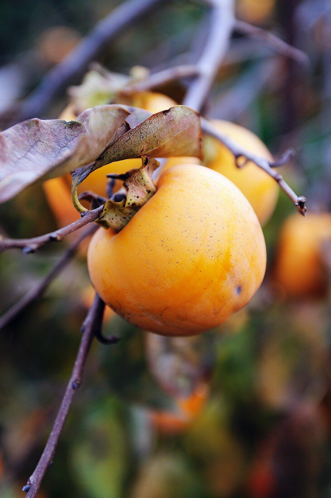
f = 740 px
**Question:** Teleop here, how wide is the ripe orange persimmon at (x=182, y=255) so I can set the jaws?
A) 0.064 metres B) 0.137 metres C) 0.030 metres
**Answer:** A)

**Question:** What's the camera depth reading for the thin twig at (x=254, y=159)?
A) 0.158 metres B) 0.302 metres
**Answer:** B)

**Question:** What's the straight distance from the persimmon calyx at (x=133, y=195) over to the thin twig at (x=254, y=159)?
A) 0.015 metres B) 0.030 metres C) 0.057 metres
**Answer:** C)

